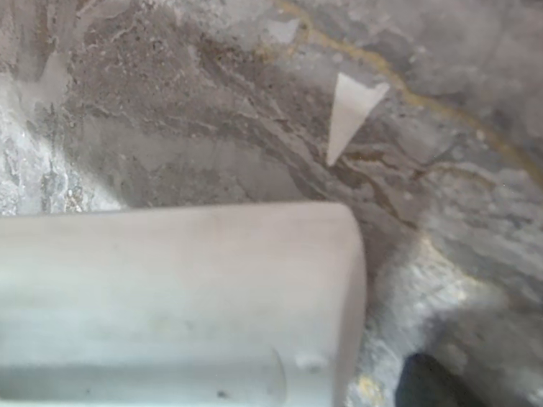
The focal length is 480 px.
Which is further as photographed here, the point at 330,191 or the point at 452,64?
the point at 330,191

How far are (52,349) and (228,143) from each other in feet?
0.20

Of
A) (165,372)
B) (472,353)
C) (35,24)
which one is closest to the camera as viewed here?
(165,372)

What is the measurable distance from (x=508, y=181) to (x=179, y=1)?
0.256 ft

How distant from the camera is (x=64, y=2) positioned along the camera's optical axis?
0.13m

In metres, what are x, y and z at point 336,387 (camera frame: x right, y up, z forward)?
(0.010, -0.029, 0.095)

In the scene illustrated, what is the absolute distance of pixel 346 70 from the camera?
0.10 meters

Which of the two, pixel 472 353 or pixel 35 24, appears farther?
pixel 35 24

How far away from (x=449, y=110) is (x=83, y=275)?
0.07 meters

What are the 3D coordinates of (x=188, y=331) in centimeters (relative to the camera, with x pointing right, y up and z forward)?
(-1.5, -2.0, 8.6)

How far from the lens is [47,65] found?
0.485 ft

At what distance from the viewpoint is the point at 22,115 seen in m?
0.16

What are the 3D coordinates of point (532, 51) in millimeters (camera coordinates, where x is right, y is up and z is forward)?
(41, 24, 86)

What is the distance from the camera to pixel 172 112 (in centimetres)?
12.7

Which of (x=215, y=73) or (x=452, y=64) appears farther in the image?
(x=215, y=73)

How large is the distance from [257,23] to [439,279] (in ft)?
0.20

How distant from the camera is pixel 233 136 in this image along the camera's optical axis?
120 mm

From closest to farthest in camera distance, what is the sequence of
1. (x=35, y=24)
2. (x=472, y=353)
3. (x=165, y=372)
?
(x=165, y=372), (x=472, y=353), (x=35, y=24)

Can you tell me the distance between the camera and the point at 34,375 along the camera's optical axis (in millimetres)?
90

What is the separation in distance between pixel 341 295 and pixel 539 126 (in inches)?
1.63

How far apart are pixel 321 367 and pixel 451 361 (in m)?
0.03

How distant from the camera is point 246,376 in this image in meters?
0.09

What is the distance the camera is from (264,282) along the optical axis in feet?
0.28
